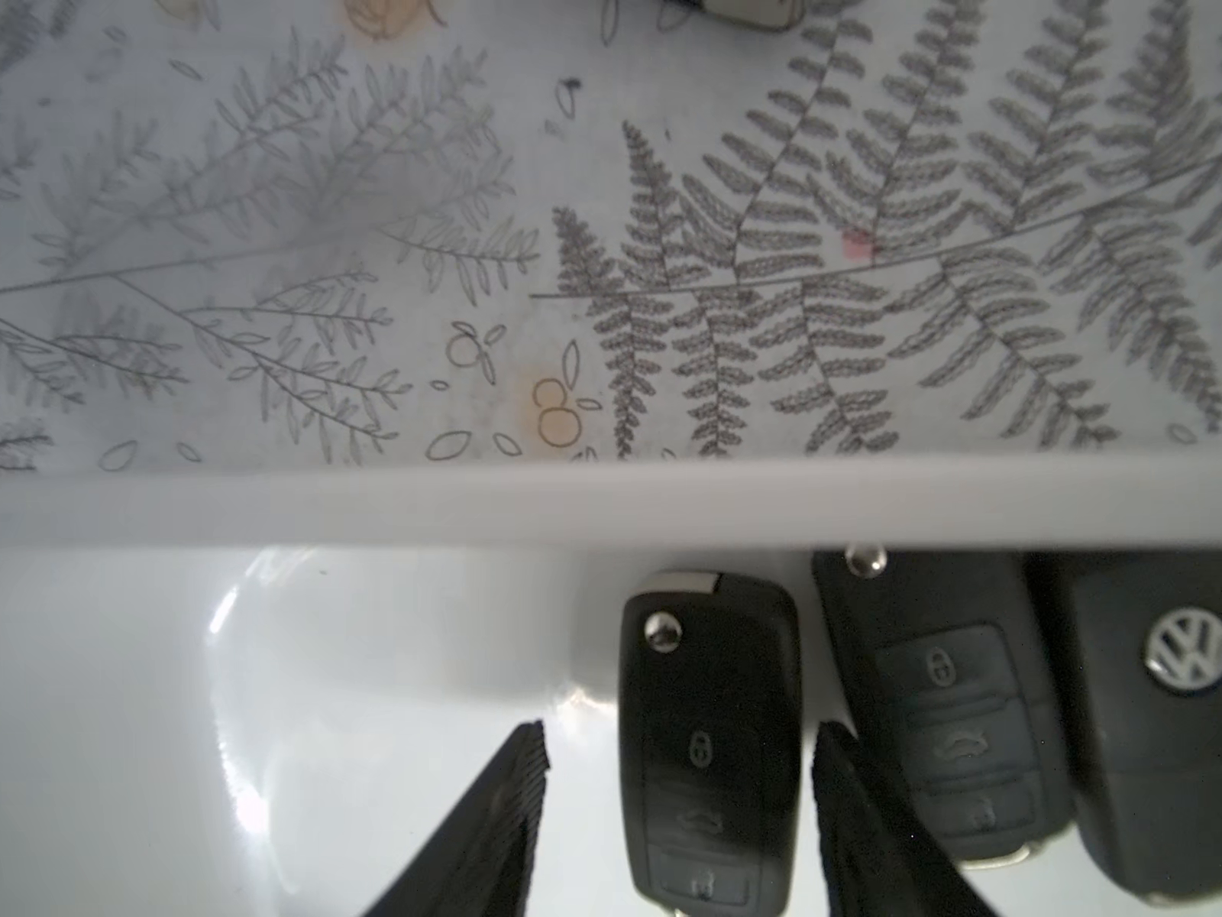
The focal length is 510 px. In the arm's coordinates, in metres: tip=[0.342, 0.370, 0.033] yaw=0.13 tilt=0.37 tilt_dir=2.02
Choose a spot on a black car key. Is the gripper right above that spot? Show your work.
Black car key: at (709, 635)
Going straight down, the gripper lands at: (681, 752)
Offset right in the image ≈ 0.005 m
Offset up in the image ≈ 0.023 m
Image right, in the arm's axes = (cos(yaw), sin(yaw)) = (cos(0.13), sin(0.13)) = (0.992, 0.130)
Image up, in the arm's axes = (-sin(yaw), cos(yaw)) = (-0.130, 0.992)
Move = offset right × image right + offset up × image up = 0.005 × (0.992, 0.130) + 0.023 × (-0.130, 0.992) = (0.002, 0.023) m
Target = tip + move = (0.342, 0.370) + (0.002, 0.023) = (0.344, 0.393) m
Distance to move = √(0.002² + 0.023²) = 0.023 m
Lined up (within 0.02 m)? 0.023 ≥ 0.02, so no
